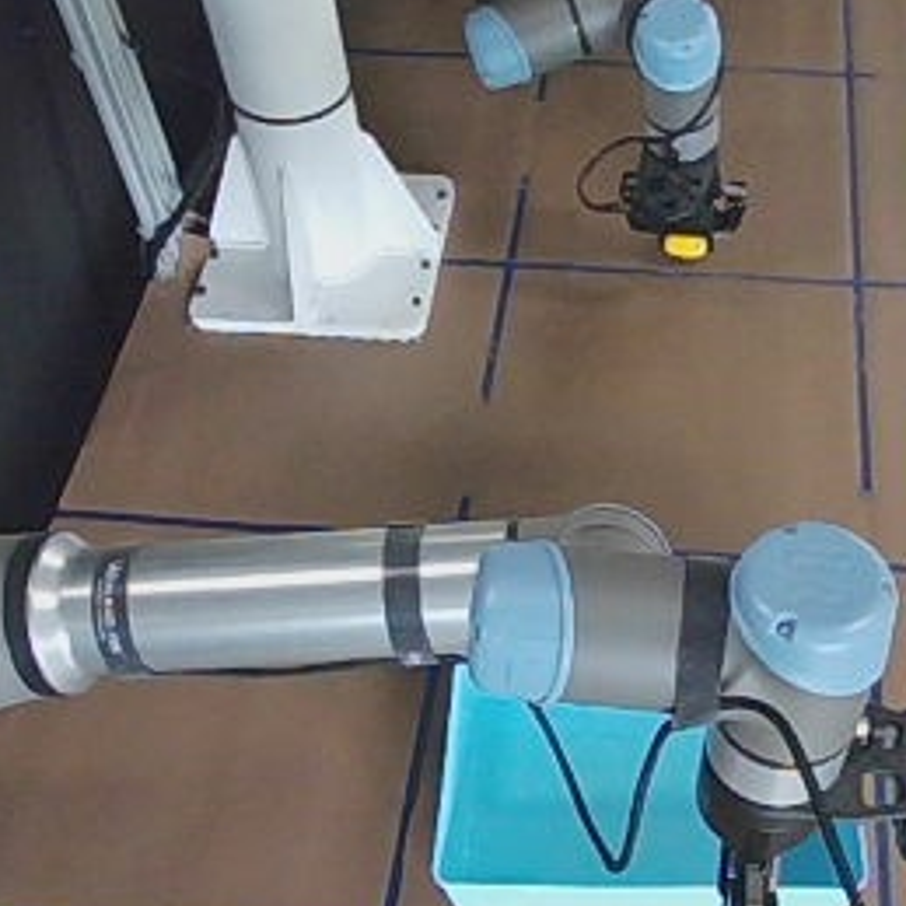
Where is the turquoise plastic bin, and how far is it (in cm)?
(550, 816), 107.3 cm
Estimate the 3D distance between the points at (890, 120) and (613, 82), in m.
0.360
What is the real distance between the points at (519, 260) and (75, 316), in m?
0.523
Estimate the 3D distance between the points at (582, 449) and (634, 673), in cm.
75.8
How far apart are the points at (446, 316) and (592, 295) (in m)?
0.166
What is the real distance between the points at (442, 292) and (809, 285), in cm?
41.4
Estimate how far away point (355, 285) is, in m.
1.438
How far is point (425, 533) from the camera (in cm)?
72.7
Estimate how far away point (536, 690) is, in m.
0.599
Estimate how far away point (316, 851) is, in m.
1.067
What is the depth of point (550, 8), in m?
1.224
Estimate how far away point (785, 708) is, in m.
0.594
